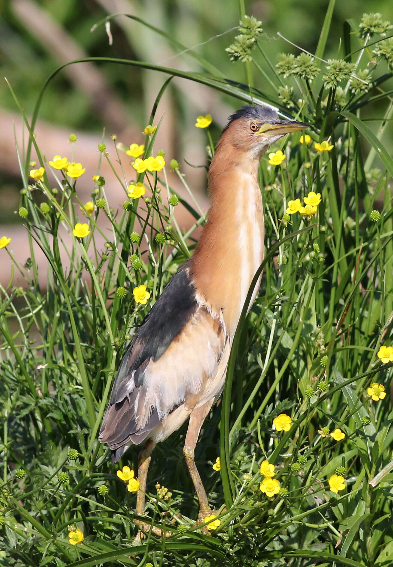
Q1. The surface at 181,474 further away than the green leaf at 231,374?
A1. yes

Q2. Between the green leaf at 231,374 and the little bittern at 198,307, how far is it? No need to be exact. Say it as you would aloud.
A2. twelve centimetres

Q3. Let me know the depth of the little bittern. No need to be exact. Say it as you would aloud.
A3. seventy-one centimetres

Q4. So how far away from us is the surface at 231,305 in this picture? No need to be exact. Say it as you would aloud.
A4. seventy-one centimetres

